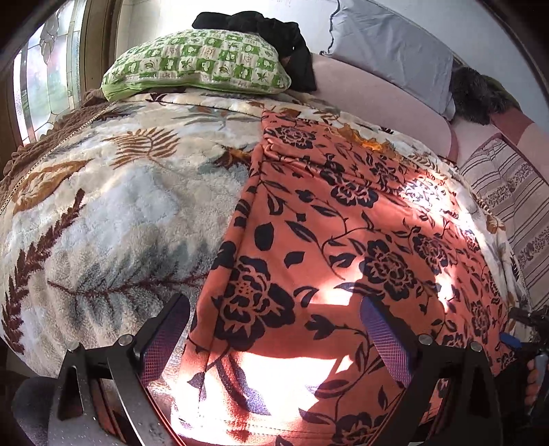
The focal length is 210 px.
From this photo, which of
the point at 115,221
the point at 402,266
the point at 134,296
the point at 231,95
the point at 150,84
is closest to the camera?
the point at 134,296

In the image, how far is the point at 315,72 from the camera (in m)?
0.497

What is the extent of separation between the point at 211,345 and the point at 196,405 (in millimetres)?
41

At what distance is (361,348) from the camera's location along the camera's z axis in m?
0.131

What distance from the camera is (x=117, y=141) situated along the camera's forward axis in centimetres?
24.7

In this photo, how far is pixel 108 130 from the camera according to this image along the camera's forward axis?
0.881 ft

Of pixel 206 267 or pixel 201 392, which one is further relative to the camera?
pixel 206 267

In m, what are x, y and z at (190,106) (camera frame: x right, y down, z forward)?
(-0.185, -0.289, 0.378)

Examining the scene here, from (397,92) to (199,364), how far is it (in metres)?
0.895

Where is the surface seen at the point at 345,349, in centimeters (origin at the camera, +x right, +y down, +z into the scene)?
(5.1, 8.2, 13.0)

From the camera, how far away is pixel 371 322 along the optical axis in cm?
9.4

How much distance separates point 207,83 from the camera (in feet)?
1.307

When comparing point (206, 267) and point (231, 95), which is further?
point (231, 95)

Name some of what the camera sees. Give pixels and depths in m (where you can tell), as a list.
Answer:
- green-and-white checked pillow (199, 63): 0.347 m
- grey cushion (394, 48)

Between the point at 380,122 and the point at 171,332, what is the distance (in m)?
0.760

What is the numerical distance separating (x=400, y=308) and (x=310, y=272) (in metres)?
0.093

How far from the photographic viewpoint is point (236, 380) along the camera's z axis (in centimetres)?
10.4

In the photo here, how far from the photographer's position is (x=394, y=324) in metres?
0.076
